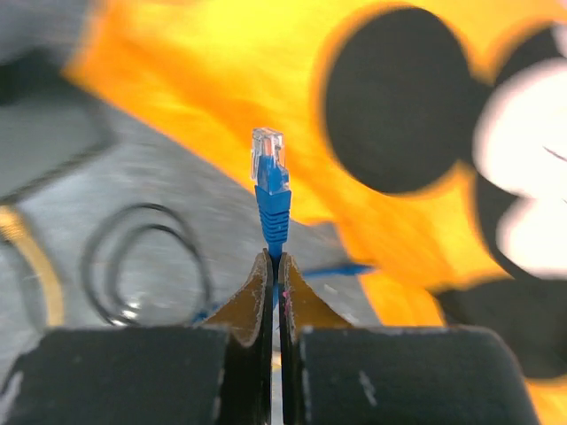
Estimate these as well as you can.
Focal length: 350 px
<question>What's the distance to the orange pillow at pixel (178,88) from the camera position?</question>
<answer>33.6 cm</answer>
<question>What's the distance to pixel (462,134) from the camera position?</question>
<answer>27.7 cm</answer>
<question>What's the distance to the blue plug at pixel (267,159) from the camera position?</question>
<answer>10.8 cm</answer>
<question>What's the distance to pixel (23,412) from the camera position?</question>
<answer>3.0 cm</answer>
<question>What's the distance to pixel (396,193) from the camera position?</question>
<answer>30.0 cm</answer>
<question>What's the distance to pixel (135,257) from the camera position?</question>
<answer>35.8 cm</answer>
